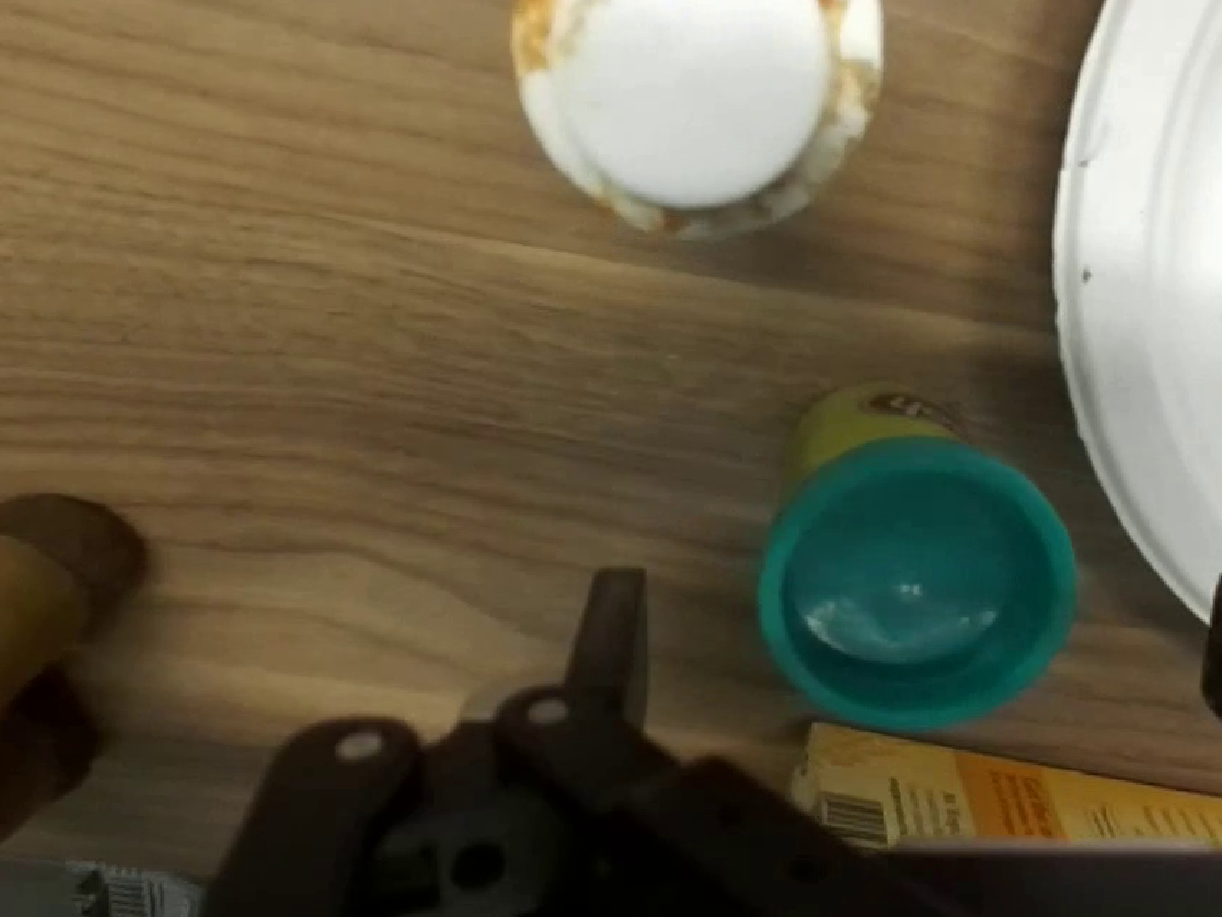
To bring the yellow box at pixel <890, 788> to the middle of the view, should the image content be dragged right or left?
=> Left.
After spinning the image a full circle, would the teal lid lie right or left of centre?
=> Right.
